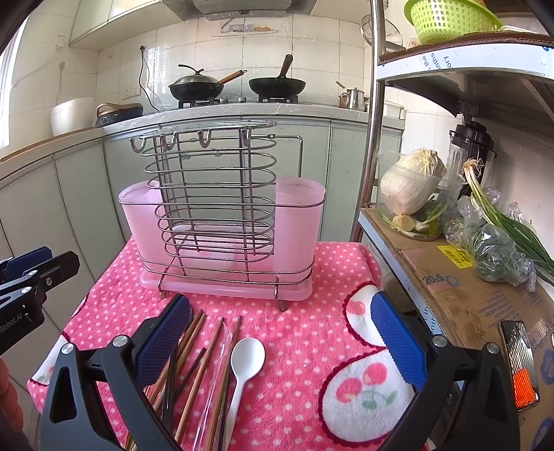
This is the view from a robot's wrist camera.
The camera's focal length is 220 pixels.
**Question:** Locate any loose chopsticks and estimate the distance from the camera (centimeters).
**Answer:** x=199, y=356, 22.6 cm

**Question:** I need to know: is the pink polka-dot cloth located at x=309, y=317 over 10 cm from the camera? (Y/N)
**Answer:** Y

